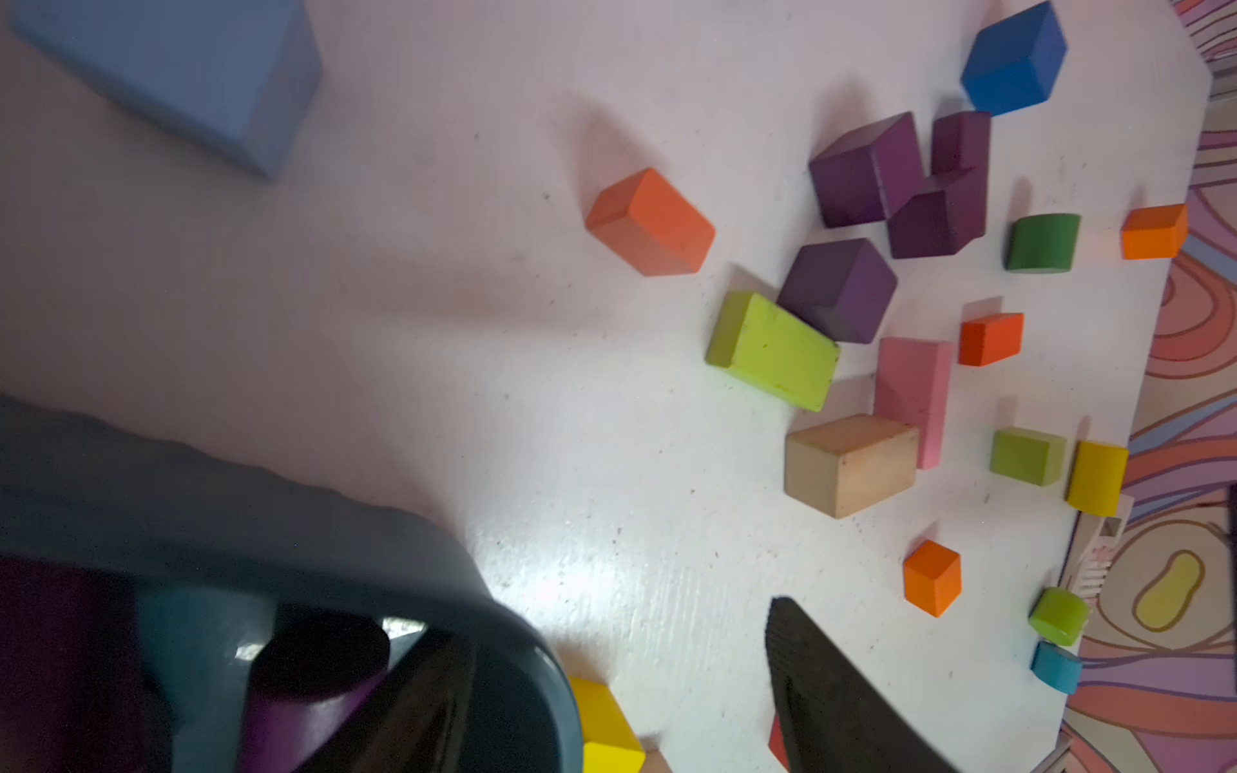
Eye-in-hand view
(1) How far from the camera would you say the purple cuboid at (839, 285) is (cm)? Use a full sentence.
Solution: In camera coordinates, the purple cuboid at (839, 285) has a depth of 16.7 centimetres.
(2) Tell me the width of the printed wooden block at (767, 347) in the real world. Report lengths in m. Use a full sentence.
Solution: The printed wooden block at (767, 347) has a width of 0.031 metres.
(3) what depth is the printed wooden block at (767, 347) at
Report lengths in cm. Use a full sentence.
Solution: The depth of the printed wooden block at (767, 347) is 17.0 centimetres.
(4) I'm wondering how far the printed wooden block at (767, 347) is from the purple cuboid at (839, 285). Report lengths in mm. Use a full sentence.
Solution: As the crow flies, the purple cuboid at (839, 285) to the printed wooden block at (767, 347) is 35 millimetres.
